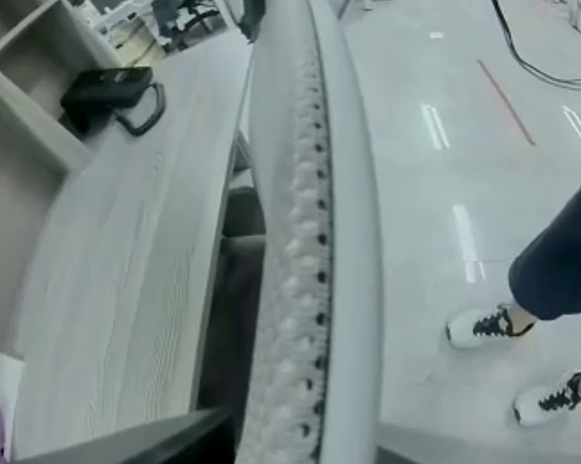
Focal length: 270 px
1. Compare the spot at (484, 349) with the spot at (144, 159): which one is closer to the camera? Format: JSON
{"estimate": "spot at (144, 159)"}
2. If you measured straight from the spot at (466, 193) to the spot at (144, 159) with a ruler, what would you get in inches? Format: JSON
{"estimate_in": 43.4}
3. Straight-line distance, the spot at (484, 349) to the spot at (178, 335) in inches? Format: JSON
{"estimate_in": 36.4}
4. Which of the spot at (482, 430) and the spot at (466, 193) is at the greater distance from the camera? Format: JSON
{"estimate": "spot at (466, 193)"}
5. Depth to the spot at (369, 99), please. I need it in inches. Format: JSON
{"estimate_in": 54.8}
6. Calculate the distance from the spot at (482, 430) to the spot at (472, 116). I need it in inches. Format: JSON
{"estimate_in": 51.4}
